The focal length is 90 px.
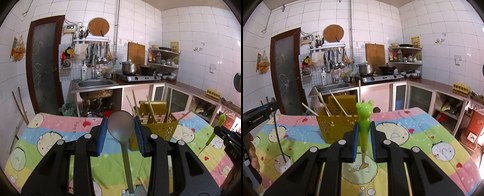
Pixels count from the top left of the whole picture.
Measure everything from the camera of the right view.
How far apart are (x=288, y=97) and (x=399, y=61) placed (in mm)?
2321

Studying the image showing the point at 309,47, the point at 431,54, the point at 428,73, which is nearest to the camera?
the point at 309,47

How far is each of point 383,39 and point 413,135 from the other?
2.008 metres

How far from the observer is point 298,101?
143.9 cm

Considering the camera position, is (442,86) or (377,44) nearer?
(442,86)

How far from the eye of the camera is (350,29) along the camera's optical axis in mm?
1399

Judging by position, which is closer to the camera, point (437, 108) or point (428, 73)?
point (437, 108)

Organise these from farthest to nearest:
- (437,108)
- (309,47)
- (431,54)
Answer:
1. (431,54)
2. (309,47)
3. (437,108)

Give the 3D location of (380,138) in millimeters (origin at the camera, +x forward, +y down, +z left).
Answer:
(83, 38, -16)

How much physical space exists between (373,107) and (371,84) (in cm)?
38.7

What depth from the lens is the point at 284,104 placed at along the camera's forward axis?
52.15 inches

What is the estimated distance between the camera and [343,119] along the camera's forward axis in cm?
28.0

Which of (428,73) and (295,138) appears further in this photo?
(428,73)

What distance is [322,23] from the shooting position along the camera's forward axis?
3.870 ft

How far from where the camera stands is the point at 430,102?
3.796 feet

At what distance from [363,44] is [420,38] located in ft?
4.170

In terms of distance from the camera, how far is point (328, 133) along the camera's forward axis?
30.6cm

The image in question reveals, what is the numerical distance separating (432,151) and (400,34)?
2.520 metres

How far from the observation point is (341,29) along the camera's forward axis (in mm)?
1332

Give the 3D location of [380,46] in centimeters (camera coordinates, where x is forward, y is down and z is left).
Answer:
(173.0, -106.7, -33.9)

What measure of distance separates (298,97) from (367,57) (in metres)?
1.479

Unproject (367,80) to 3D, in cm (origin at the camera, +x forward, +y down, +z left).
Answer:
(128.3, -23.1, -6.0)

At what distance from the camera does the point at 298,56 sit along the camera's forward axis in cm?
120.9
